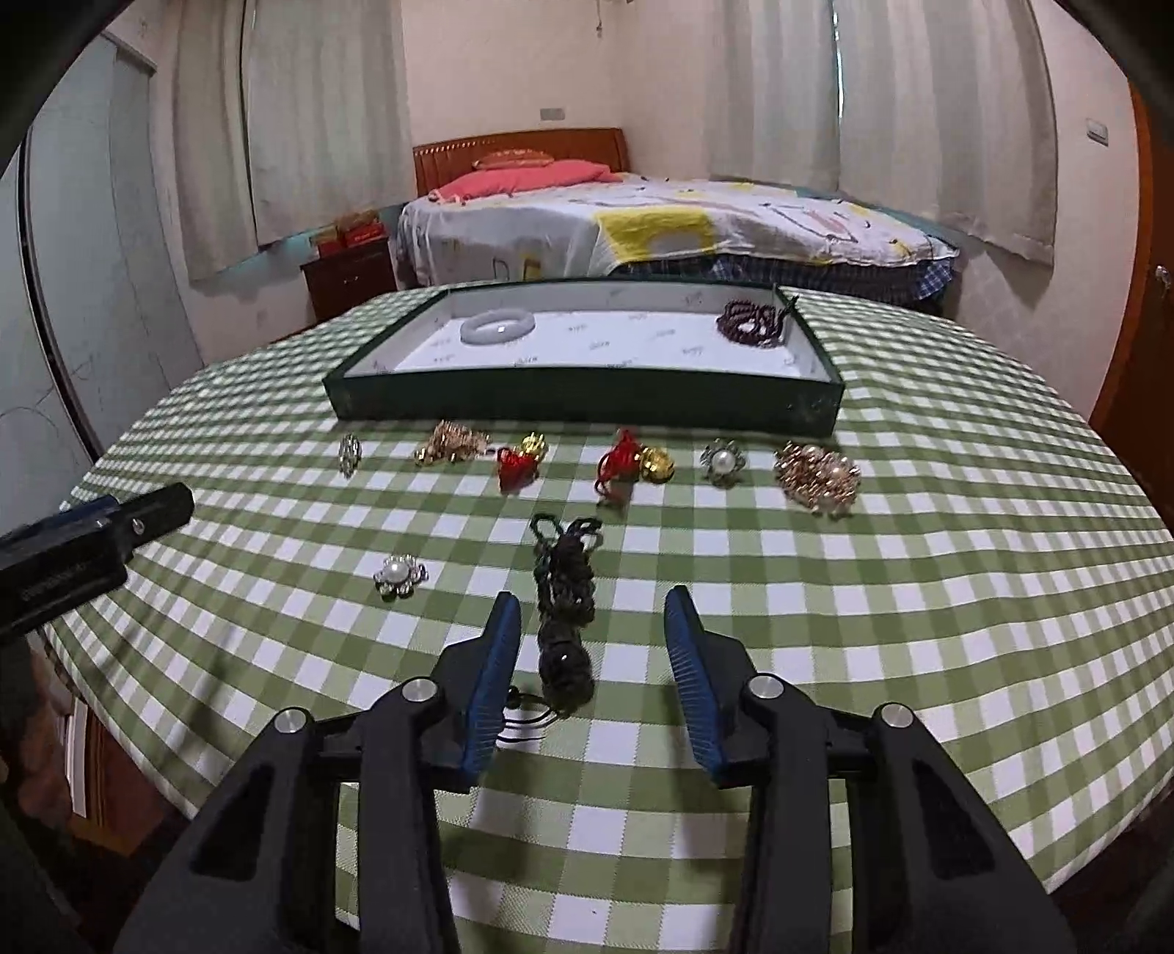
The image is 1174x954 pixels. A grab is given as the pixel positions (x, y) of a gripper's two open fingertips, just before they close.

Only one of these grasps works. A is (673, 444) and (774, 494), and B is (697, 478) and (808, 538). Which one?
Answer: A

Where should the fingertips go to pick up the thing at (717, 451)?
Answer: [[685, 456], [760, 478]]

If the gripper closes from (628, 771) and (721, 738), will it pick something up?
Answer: No

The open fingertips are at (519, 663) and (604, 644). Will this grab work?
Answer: Yes

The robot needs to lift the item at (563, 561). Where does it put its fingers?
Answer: [[517, 649], [616, 636]]

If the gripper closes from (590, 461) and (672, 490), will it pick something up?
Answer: Yes

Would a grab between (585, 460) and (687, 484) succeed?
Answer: Yes

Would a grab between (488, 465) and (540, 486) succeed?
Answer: Yes

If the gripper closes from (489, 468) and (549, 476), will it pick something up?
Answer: Yes

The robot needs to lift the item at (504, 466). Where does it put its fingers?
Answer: [[469, 465], [577, 465]]

